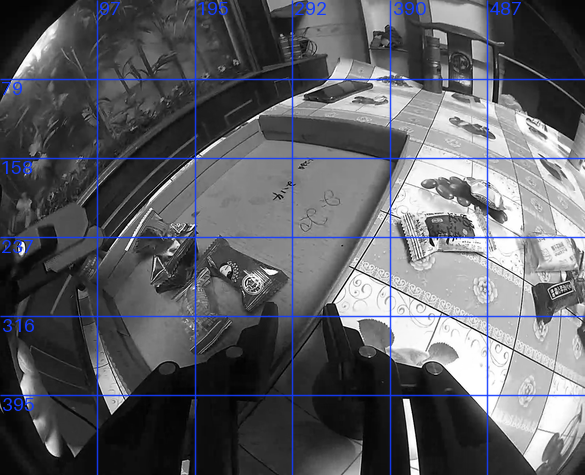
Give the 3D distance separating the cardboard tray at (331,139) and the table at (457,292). About 0.203 m
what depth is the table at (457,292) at About 0.122 m
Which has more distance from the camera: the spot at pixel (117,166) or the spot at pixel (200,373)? The spot at pixel (117,166)
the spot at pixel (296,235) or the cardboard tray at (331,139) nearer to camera The spot at pixel (296,235)
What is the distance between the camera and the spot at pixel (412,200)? About 0.175 m
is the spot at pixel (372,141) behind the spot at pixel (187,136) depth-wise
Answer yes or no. No
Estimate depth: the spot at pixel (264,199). About 0.208 m
